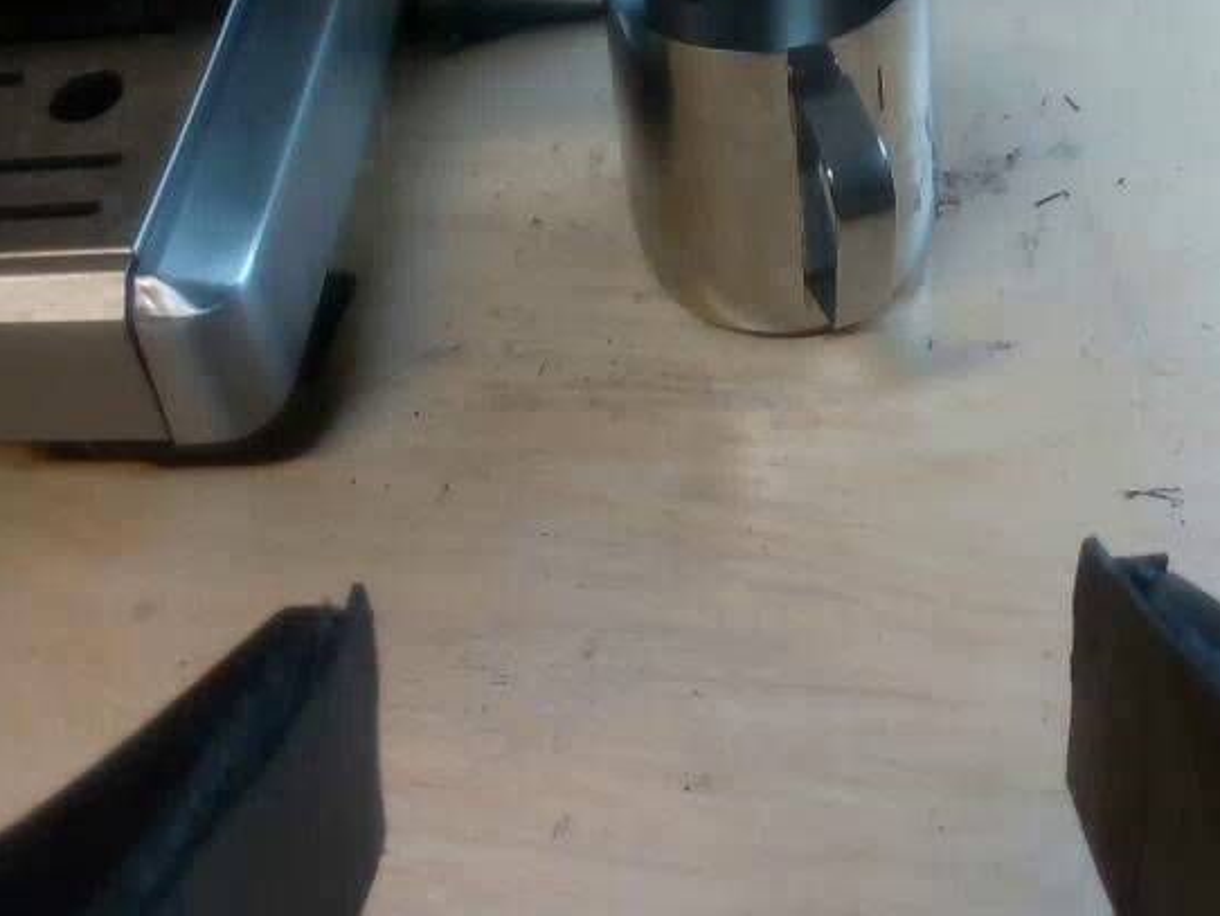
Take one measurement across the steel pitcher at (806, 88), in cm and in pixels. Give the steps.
True size ~ 7.0 cm
Opposite edges: (618, 93), (931, 85)
Apparent size = sqrt((931 - 618)**2 + (93 - 85)**2) = 313 px
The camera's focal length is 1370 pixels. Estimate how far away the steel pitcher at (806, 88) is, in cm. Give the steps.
Depth = focal length * true size / apparent size = 1370 * 7.0 / 313 = 30.6 cm
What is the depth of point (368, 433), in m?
0.34
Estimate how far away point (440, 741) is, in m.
0.29
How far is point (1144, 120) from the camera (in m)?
0.38
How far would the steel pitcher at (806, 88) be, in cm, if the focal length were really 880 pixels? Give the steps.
Depth = focal length * true size / apparent size = 880 * 7.0 / 313 = 19.7 cm
